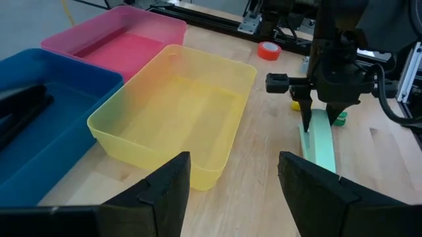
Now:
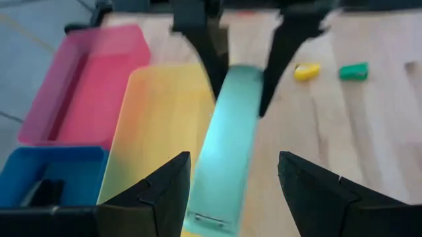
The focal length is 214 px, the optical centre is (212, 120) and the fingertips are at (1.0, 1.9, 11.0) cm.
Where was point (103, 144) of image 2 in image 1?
[124, 74]
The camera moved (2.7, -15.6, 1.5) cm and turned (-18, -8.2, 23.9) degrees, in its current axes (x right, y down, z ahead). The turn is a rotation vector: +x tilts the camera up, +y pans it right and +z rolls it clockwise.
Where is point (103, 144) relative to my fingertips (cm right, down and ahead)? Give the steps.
Match in image 1: (124, 74)
Lens distortion: small
Corrected for the turn = (124, 74) rotated by (18, 8.2, -23.9) degrees = (126, 40)
Disparity in y = 40 - 144 = -104 px
Pixels from centre = 40 - 120 = -80 px
Depth = (focal length * move down - pixels from centre * move ahead) / disparity = (214 * (-15.6) - (-80) * 1.5) / (-104) = (-3338.4 - (-120)) / (-104) = -3218.4 / (-104) = 30.9 cm
Right of the camera: about -15.9 cm
Down from the camera: about 3.5 cm
From the fingertips = (right, down, depth) - fingertips = (-15.9, 3.5, 30.9) - (1.0, 1.9, 11.0) = (-16.9, 1.6, 19.9) cm
Would closing now pinch that exact spot? no
